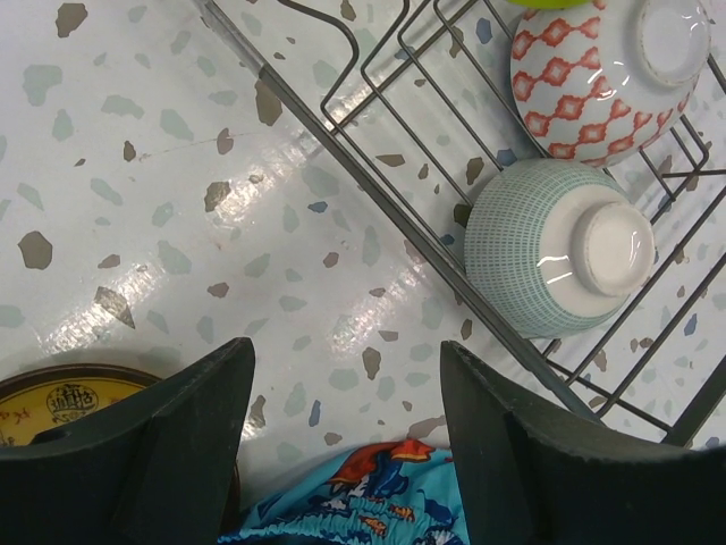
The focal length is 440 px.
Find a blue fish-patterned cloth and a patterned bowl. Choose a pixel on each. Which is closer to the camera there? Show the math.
Blue fish-patterned cloth: at (383, 493), depth ≈ 25.4 cm
Patterned bowl: at (606, 70), depth ≈ 22.9 cm
Comparison: 22.9 < 25.4
Answer: patterned bowl
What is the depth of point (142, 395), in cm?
9.4
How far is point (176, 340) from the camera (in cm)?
24.2
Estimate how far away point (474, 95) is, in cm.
28.5
